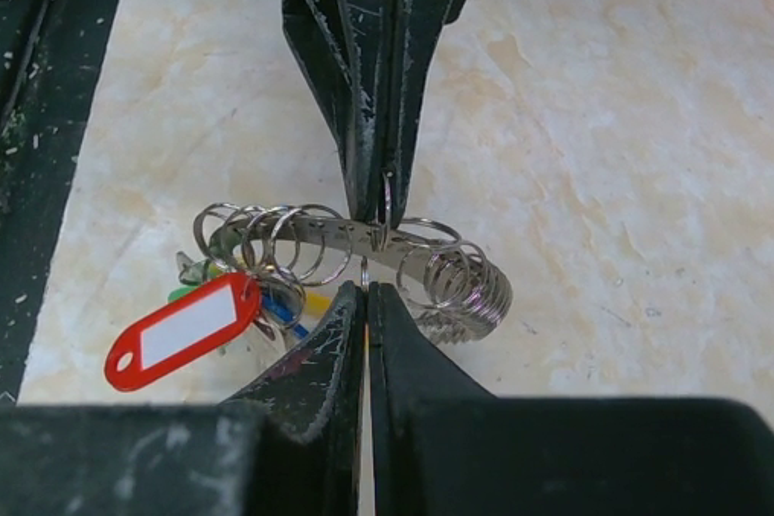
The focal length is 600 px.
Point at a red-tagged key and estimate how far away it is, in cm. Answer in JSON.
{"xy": [182, 332], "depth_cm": 16.7}
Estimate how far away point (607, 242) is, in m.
0.351
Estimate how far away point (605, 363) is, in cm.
31.3
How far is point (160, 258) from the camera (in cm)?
27.4
